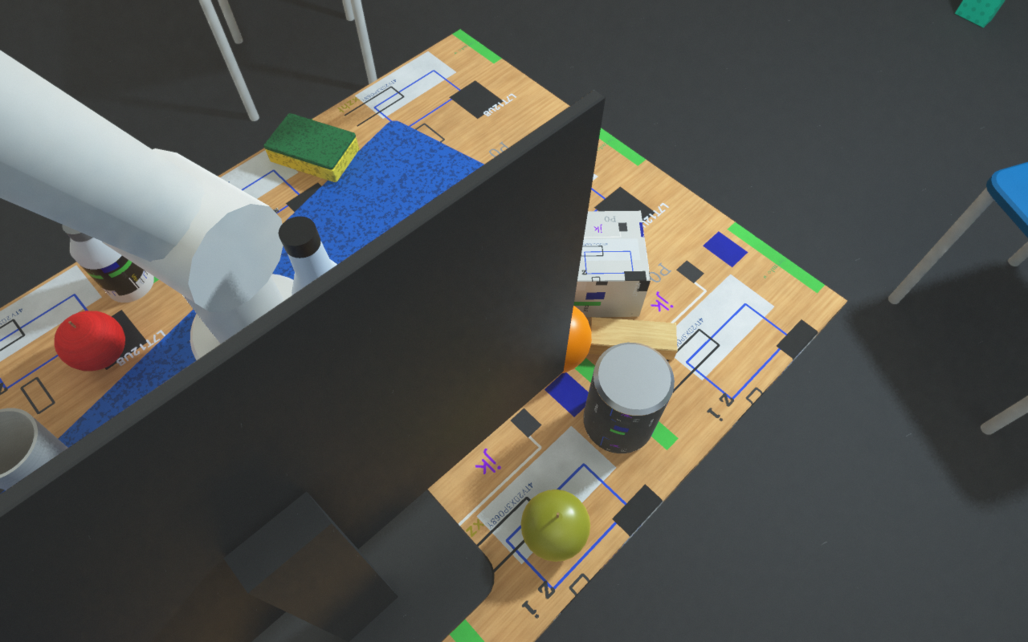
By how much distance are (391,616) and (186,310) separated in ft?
1.376

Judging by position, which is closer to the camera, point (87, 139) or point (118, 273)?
point (87, 139)

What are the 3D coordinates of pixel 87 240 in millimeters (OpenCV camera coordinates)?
(-441, -83, 711)

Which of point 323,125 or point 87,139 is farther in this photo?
point 323,125

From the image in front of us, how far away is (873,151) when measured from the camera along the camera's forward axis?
6.796 ft

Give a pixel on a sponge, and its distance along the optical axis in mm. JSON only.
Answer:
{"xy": [312, 147], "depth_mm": 874}

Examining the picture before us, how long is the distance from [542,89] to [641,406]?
0.547m

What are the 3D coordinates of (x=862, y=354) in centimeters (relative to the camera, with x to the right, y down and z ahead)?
(87.3, 8.4, 172.5)

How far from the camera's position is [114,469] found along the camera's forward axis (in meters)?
0.267

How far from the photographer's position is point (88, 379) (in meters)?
0.743

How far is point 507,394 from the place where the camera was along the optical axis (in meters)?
0.549

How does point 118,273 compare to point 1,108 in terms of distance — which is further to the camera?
point 118,273

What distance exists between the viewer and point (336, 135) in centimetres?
88.4

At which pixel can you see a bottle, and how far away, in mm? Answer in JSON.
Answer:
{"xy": [109, 268], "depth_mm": 739}

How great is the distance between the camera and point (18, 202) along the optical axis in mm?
437

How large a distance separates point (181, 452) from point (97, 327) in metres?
0.515

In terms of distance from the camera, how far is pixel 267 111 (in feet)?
7.034

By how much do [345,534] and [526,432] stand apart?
25.9 cm

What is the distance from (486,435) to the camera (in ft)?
1.909
